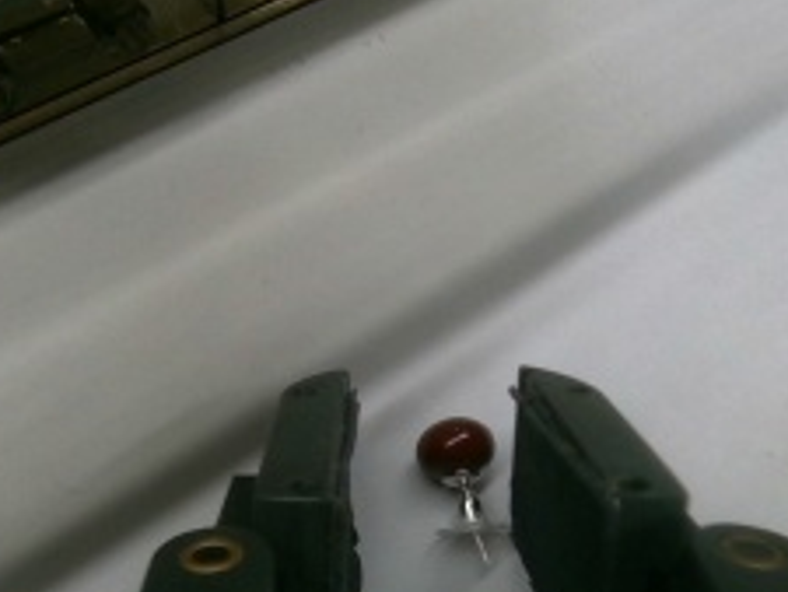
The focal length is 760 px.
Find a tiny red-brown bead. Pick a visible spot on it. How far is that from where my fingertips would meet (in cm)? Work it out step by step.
Where the fingertips would meet: pixel (419, 443), depth ≈ 11.4 cm
Tiny red-brown bead: pixel (453, 450), depth ≈ 11.1 cm
Ahead = object depth - fingertip depth = 11.1 - 11.4 = -0.3 cm
Right of the fingertips ≈ 0.5 cm
Down from the fingertips ≈ 0.1 cm
Distance = √(ahead² + right² + down²) = √((-0.3)² + 0.5² + 0.1²) = 0.6 cm
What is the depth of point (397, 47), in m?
0.158
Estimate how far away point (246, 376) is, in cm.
12.3
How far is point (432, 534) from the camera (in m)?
0.113
